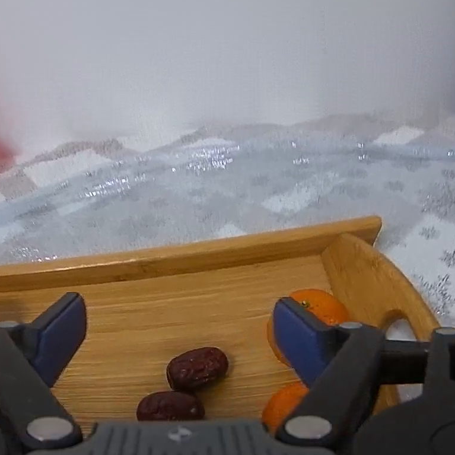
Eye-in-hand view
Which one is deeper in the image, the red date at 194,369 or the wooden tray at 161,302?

wooden tray

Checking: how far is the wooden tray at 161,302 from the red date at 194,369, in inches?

2.8

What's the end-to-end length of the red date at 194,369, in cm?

3.1

